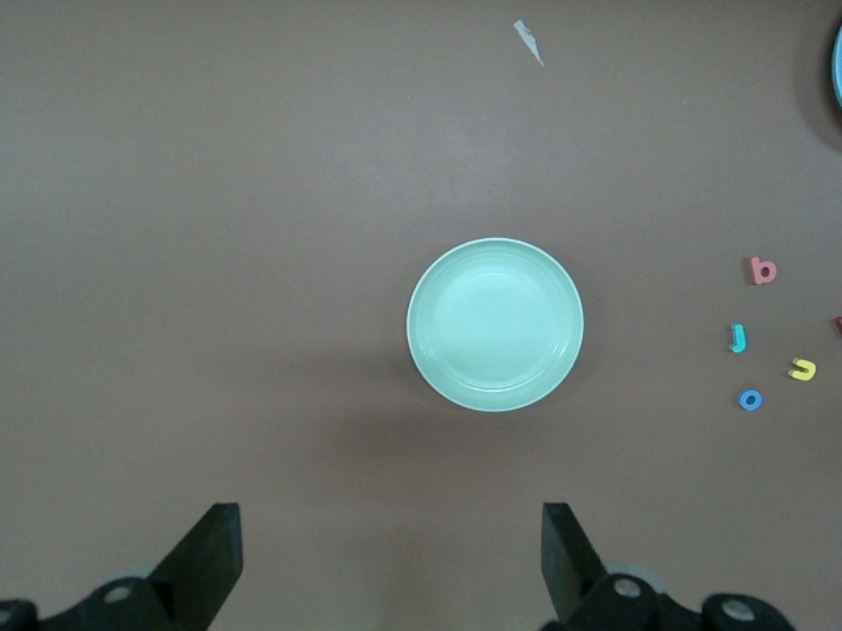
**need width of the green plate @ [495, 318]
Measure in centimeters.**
19.7cm

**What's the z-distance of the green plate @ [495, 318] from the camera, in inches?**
23.2in

